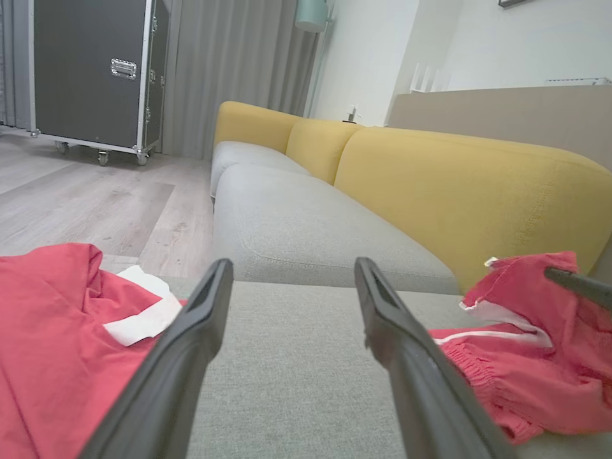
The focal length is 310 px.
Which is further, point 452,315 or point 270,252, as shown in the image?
point 270,252

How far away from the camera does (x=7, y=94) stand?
8.805 feet

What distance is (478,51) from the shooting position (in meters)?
1.657

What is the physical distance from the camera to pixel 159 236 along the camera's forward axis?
52.99 inches

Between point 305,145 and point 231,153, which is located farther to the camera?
point 305,145

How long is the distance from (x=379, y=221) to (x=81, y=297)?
891 millimetres

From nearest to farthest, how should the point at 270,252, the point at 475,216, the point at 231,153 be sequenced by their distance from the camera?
the point at 270,252
the point at 475,216
the point at 231,153

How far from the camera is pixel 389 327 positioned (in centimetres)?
7.7

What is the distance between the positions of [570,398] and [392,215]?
3.082 feet

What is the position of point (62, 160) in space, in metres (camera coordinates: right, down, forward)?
(-1.734, -0.496, 2.122)

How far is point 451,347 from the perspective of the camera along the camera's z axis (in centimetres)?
27.9

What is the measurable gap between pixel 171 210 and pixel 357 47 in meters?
1.848

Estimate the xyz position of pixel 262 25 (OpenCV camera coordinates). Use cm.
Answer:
(-43.8, -207.4, 320.5)

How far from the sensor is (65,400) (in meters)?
0.175

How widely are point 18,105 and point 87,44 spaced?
4.755 ft

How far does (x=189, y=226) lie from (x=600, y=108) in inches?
62.21

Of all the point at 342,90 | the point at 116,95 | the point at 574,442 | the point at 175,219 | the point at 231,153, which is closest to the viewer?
the point at 574,442

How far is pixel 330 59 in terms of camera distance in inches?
116.61

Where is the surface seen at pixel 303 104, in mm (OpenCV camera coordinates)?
(-34, -1413, 3577)

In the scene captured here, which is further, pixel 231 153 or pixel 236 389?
pixel 231 153

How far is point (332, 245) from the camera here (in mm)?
704

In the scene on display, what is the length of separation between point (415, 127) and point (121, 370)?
1.711 m

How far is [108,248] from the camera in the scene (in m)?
1.147
